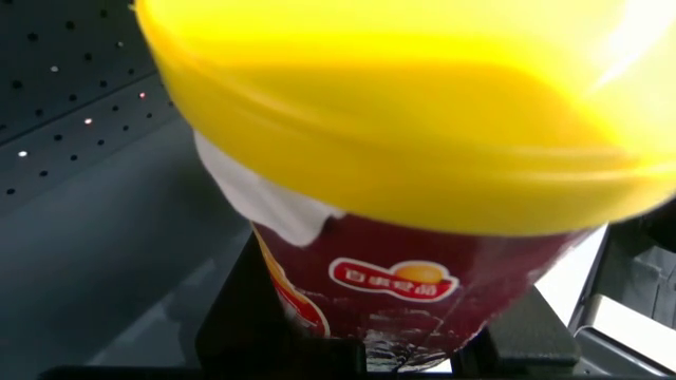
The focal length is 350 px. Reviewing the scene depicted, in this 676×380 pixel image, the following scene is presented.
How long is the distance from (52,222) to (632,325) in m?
0.551

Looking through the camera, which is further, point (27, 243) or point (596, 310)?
point (596, 310)

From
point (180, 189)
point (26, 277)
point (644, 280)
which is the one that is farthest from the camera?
point (644, 280)

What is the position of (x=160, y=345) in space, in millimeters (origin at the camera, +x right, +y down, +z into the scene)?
(-118, 101, 226)

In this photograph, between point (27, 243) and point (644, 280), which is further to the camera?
point (644, 280)

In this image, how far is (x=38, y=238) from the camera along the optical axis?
25.7cm

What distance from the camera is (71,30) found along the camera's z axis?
0.252 metres

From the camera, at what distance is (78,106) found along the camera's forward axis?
27.9cm

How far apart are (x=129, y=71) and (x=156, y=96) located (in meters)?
0.033

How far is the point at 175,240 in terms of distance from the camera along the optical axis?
10.79 inches

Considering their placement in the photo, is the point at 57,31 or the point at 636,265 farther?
the point at 636,265

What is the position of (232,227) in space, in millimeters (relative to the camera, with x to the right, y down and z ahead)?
(-88, 28, 289)

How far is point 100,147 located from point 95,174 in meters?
0.026

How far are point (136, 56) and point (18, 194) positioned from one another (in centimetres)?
14.6

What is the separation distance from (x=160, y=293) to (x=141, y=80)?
0.630ft

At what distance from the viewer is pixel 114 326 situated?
0.753 ft

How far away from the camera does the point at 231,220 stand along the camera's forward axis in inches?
11.53

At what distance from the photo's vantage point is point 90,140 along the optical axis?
11.77 inches

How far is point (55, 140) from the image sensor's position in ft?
0.912

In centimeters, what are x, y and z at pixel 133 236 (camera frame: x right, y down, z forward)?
(-16.1, 3.4, 27.0)

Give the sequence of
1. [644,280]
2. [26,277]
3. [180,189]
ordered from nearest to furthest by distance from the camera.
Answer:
1. [26,277]
2. [180,189]
3. [644,280]

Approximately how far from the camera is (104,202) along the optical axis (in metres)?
0.285

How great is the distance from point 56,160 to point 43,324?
5.28 inches
